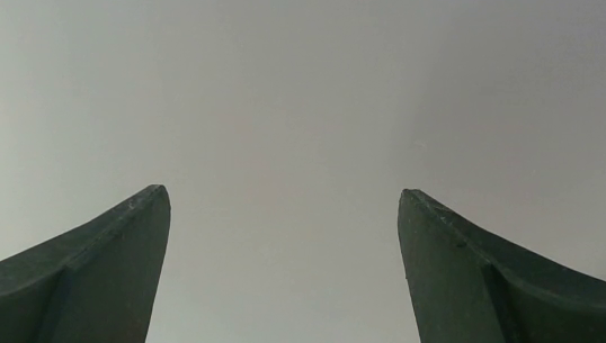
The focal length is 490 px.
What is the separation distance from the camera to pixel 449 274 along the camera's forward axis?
0.103 metres

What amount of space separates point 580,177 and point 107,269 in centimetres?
25.6

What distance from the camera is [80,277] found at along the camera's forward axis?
84mm

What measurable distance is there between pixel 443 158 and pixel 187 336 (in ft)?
0.991

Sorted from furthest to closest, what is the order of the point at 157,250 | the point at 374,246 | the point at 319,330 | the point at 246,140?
1. the point at 319,330
2. the point at 374,246
3. the point at 246,140
4. the point at 157,250

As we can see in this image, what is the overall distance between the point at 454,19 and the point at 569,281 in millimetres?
160

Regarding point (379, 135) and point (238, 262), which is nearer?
point (379, 135)

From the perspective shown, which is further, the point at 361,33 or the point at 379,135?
the point at 379,135

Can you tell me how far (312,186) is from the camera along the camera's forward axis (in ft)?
0.978

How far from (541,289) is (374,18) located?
0.543ft

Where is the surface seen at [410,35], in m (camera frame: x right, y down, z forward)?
(0.049, -0.062, 0.218)

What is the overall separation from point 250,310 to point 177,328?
0.081 meters

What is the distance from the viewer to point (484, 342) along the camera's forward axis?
0.086 m

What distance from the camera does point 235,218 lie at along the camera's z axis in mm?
327

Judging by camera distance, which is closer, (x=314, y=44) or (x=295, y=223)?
(x=314, y=44)

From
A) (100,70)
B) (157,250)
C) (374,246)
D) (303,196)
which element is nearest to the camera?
(157,250)

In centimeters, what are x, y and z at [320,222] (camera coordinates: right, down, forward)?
(1.1, 3.3, 32.3)

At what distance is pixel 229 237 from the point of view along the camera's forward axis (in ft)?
1.124

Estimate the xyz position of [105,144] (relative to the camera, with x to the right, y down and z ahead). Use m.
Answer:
(-0.117, -0.016, 0.285)

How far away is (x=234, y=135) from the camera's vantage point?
0.272 metres

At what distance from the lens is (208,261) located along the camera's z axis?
364 mm

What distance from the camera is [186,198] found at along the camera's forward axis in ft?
1.033

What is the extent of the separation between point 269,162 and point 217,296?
0.535ft
